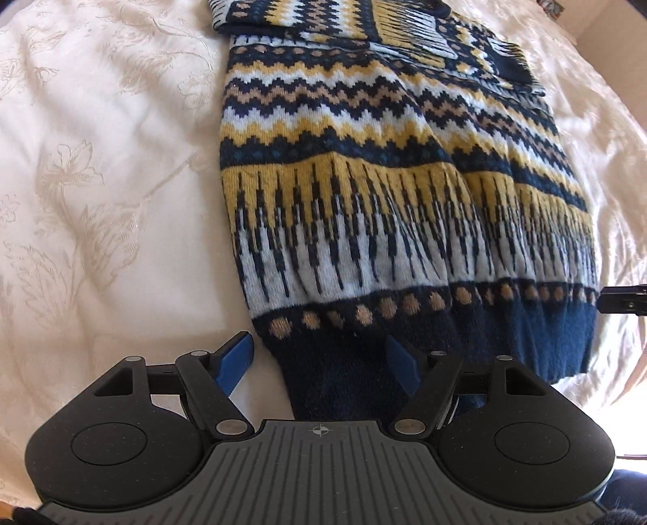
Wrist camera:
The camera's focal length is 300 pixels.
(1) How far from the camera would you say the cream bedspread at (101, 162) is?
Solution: About 15 cm
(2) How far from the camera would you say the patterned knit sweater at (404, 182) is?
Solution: About 18 cm
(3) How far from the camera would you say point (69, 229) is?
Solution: About 13 cm
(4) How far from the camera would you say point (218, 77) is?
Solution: About 18 cm
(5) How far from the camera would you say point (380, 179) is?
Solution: About 17 cm
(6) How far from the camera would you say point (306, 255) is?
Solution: About 16 cm
